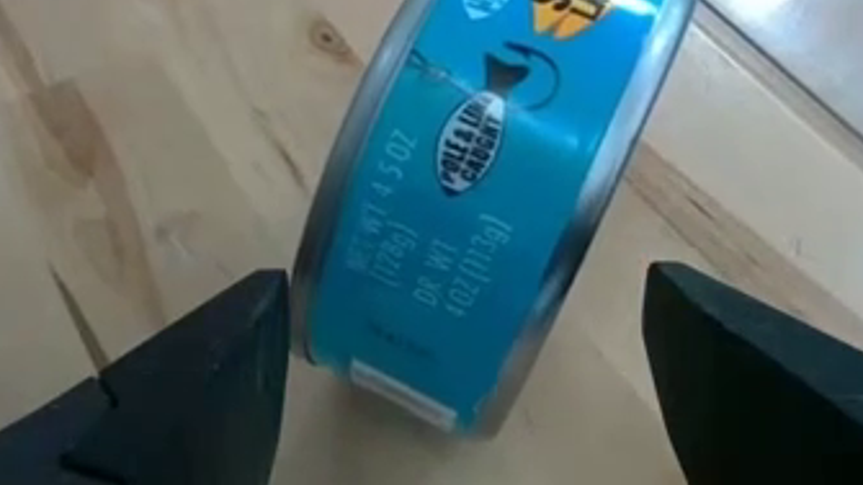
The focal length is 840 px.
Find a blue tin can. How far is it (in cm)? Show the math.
Location: (485, 215)
Endpoints: (354, 99), (601, 216)
Apparent span = √((601 - 354)² + (216 - 99)²) = 273 px
True span ≈ 3.4 cm
Depth = focal length × true span / apparent span = 840 × 3.4 / 273 = 10.5 cm
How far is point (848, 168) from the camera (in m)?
0.204
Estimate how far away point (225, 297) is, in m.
0.096
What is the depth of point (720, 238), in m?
0.189
